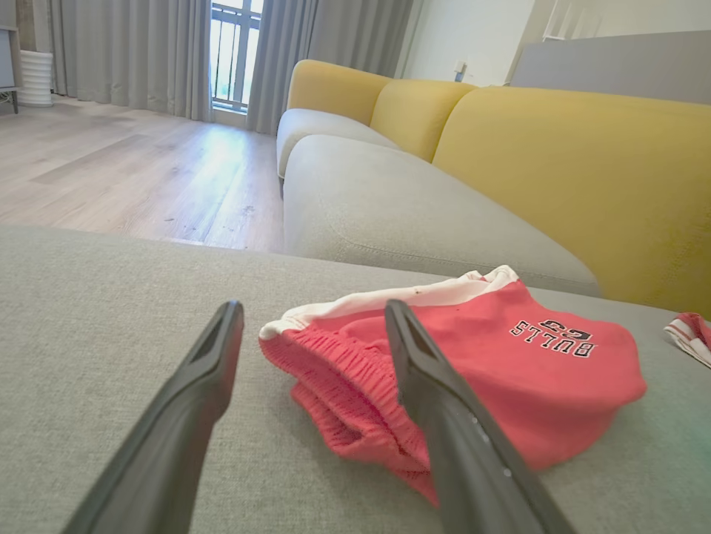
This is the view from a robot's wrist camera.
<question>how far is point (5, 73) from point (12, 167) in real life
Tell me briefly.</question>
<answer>The vector from point (12, 167) to point (5, 73) has a length of 1.144 m.</answer>
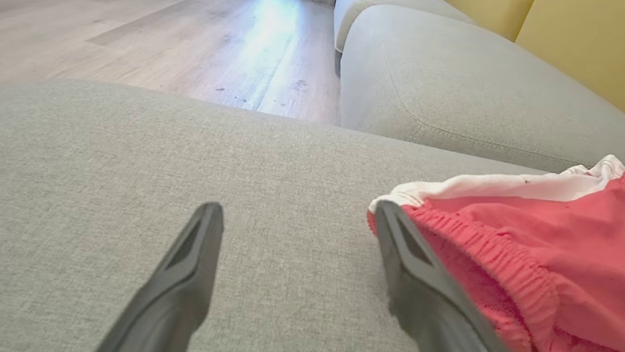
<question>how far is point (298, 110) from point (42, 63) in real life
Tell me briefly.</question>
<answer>The vector from point (42, 63) to point (298, 110) has a length of 0.836 m.</answer>
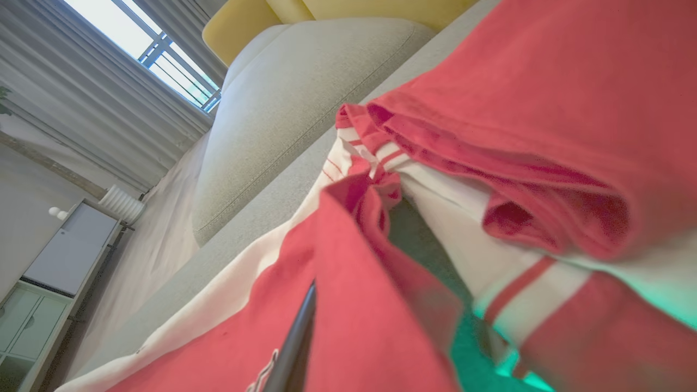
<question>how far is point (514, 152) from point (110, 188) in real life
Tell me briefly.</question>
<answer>The vector from point (110, 188) to point (514, 152) has a length of 3.686 m.</answer>
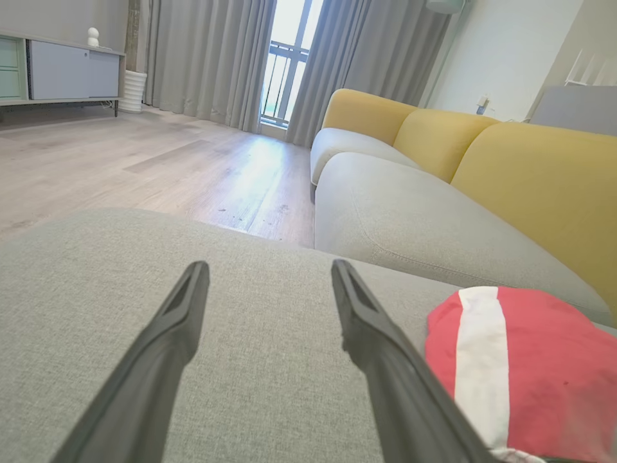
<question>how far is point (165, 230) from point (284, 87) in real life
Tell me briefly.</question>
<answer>The vector from point (284, 87) to point (165, 230) has a length of 3.583 m.</answer>
